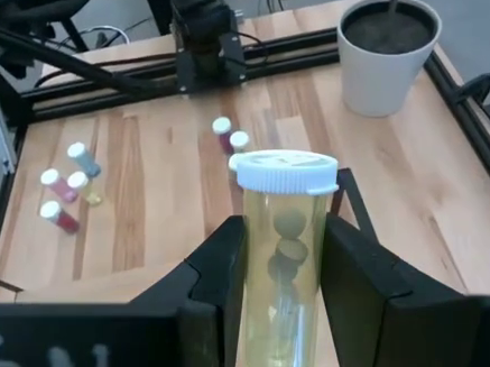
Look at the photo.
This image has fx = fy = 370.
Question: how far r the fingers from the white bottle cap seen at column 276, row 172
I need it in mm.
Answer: About 23 mm straight-line.

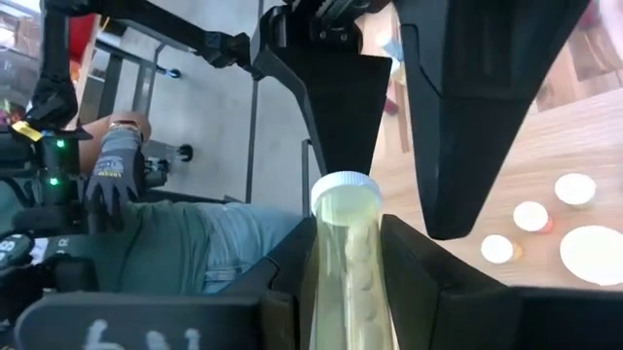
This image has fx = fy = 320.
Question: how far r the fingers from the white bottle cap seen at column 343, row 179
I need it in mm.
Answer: About 17 mm straight-line.

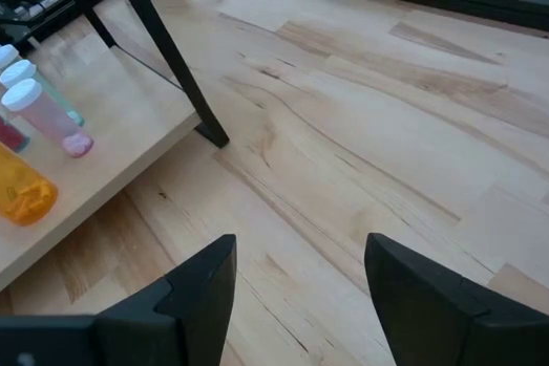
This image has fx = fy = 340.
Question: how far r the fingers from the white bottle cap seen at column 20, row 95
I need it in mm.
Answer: About 236 mm straight-line.

